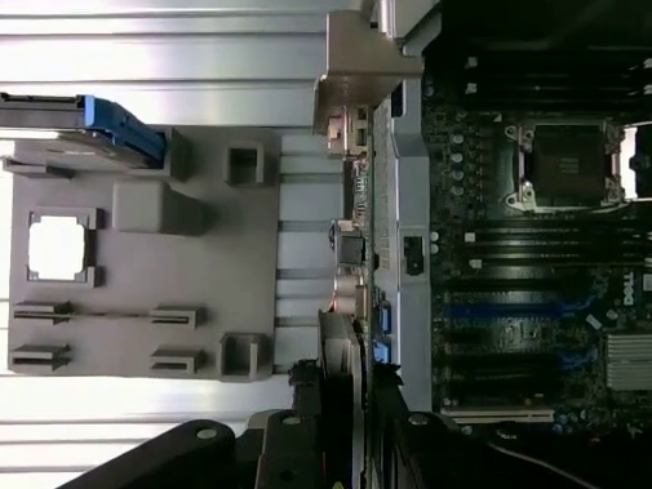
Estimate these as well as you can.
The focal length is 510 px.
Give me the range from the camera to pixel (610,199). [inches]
Depth: 16.0 in.
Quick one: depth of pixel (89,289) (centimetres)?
Its depth is about 41.2 cm.
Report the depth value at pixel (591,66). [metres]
0.408 m from the camera.
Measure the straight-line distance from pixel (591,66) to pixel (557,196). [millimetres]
About 110 mm, straight-line.
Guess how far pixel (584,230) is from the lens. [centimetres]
41.0 cm, roughly.
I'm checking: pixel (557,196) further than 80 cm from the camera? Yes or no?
No
